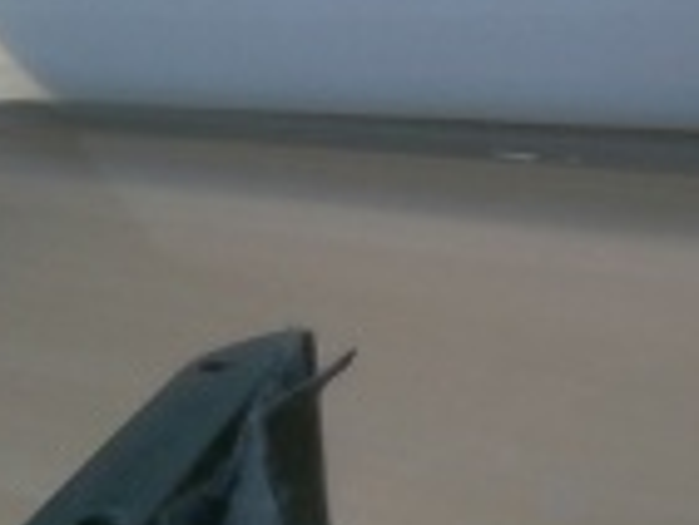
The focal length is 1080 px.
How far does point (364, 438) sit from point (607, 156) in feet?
0.287

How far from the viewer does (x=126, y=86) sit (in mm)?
342

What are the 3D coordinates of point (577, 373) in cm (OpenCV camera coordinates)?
(4.4, 2.1, 20.3)

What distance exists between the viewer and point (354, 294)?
0.246 metres

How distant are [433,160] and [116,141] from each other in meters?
0.110

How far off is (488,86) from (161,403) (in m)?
0.189

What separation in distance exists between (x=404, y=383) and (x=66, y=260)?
0.119 meters

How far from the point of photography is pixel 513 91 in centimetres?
26.0

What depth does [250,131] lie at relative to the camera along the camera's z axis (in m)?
0.314

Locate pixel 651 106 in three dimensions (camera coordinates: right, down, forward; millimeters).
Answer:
(68, -36, 238)

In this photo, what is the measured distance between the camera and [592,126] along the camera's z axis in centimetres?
25.5

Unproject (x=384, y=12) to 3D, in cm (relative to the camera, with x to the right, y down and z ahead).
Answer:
(0.9, -5.9, 26.3)

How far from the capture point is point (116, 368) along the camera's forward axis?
261mm

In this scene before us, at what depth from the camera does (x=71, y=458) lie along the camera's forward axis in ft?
0.802

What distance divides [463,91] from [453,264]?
5.2 centimetres

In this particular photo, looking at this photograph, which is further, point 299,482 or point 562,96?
point 562,96

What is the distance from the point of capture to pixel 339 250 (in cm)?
26.0

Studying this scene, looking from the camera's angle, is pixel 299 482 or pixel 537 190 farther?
pixel 537 190

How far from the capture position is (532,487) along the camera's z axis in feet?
0.618

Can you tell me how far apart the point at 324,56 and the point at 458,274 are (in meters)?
0.079
